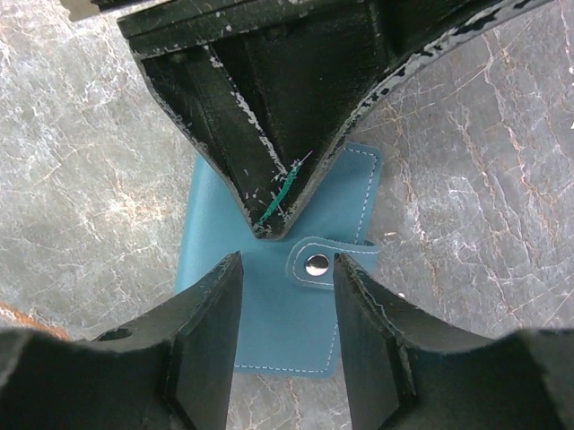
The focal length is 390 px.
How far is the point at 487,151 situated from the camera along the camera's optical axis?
18.6 centimetres

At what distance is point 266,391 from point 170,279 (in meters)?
0.074

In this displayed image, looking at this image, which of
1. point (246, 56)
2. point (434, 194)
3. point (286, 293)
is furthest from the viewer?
point (434, 194)

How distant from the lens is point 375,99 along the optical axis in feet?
0.300

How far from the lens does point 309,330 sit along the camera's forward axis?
16.6 cm

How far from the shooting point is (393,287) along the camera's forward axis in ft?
0.627

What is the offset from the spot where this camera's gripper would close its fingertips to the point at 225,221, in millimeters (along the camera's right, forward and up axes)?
(-24, 3, 15)

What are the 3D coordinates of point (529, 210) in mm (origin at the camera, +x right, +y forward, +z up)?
(125, 197, 2)

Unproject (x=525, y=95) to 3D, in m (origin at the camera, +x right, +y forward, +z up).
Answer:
(0.115, 0.184, 0.058)

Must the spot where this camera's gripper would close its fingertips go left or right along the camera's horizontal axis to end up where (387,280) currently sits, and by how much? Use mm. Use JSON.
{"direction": "right", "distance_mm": 49}

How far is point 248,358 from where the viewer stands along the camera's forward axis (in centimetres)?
16.4

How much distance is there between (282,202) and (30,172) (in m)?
0.103

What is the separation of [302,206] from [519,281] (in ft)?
0.471

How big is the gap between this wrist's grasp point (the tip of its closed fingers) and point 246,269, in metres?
0.019

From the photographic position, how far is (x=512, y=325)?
208 millimetres

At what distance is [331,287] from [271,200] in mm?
52

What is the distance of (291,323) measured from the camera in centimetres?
16.4

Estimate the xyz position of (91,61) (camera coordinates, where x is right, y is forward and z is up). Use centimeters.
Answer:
(-7.6, 15.0, 6.0)

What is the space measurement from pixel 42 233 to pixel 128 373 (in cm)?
13.8

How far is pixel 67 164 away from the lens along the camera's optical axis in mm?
155

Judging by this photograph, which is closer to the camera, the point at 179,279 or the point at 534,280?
the point at 179,279

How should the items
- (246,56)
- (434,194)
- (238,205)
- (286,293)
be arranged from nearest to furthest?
1. (246,56)
2. (238,205)
3. (286,293)
4. (434,194)

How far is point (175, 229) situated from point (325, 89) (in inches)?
3.86

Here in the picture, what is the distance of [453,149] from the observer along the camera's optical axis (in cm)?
18.3

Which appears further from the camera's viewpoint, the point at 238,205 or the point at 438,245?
the point at 438,245

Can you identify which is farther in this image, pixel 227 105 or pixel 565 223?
pixel 565 223

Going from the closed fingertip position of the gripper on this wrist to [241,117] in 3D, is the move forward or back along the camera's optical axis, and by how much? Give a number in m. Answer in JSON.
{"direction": "back", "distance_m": 0.039}
